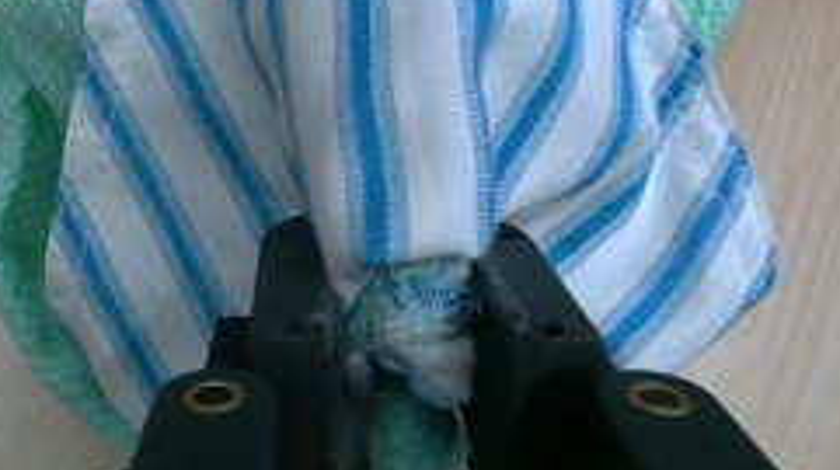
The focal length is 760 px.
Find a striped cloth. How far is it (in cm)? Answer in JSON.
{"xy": [392, 53], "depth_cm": 8.3}
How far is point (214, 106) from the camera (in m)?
0.101
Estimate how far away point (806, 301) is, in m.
0.215
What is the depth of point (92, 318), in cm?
11.1
